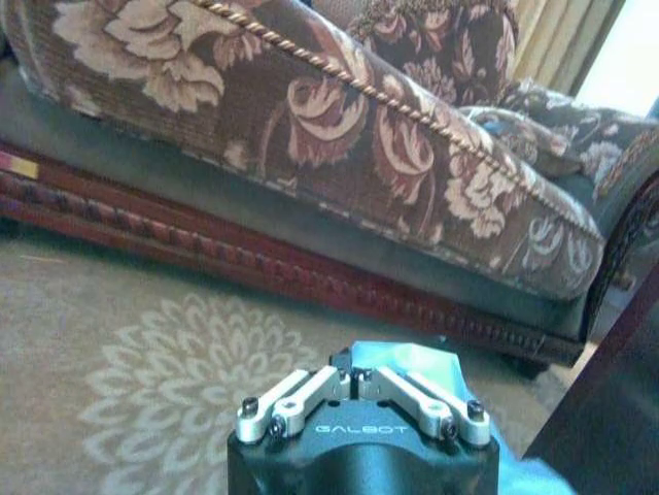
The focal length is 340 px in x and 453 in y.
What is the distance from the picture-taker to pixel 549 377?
1.253 m

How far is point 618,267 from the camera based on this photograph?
3.442 ft

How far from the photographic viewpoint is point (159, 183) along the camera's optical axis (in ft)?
1.816

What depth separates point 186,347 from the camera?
23.06 inches

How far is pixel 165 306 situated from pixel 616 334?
765mm

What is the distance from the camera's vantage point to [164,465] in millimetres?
441

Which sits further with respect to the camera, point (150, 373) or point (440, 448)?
point (150, 373)

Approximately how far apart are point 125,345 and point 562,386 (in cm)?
142.2

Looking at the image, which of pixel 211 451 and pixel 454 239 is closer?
pixel 211 451

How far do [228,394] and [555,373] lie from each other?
1292mm

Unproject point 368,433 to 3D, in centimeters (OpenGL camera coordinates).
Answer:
(1.3, -5.1, -12.6)

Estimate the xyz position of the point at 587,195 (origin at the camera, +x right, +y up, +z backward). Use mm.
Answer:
(767, 127, -1009)

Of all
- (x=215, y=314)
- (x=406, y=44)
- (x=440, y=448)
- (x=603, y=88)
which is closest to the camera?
(x=440, y=448)

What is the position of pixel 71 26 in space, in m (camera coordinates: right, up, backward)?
(-0.309, 0.198, -0.391)

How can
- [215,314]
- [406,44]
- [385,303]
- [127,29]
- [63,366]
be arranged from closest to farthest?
[127,29]
[63,366]
[215,314]
[385,303]
[406,44]

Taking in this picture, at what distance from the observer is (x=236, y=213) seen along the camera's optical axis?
61.6cm

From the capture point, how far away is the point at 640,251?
42.83 inches

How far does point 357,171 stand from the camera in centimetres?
57.6

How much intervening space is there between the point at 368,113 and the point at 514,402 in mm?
850

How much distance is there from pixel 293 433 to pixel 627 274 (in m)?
1.465

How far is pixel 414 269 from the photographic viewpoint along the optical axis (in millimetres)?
795

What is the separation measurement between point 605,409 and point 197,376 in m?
0.659

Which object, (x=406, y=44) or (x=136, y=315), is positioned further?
(x=406, y=44)
